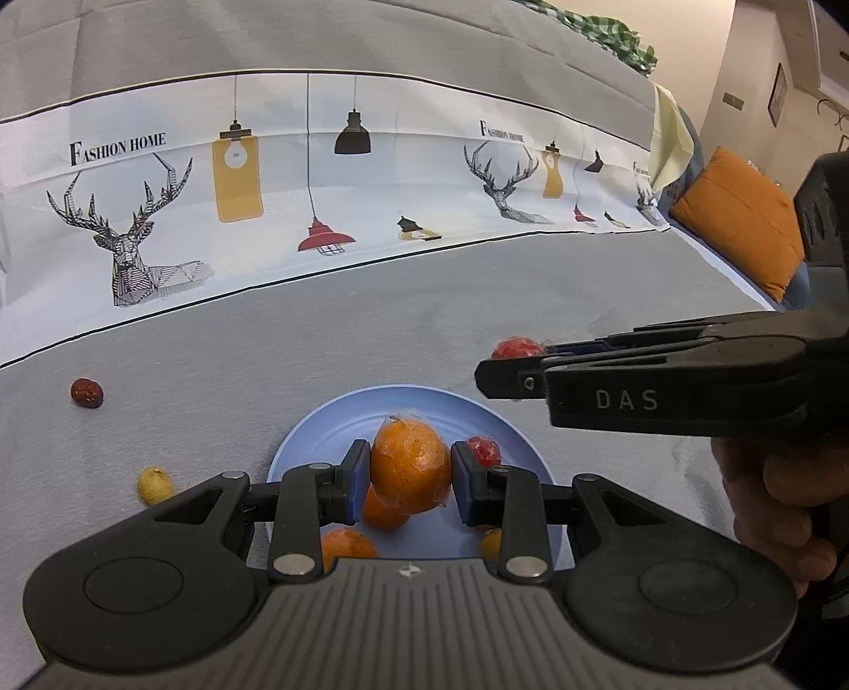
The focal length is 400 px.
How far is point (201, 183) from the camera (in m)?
0.406
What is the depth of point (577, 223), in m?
0.780
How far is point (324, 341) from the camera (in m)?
0.363
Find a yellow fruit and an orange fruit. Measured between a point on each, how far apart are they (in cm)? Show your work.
Yellow fruit: pixel (154, 487), depth ≈ 20.5 cm
Orange fruit: pixel (411, 460), depth ≈ 13.3 cm
Difference in the image plane ≈ 17.3 cm
Depth difference = 20.5 - 13.3 = 7.2 cm
Straight-line distance = sqrt(difference in the image plane^2 + depth difference^2) = sqrt(17.3^2 + 7.2^2) = 18.7 cm
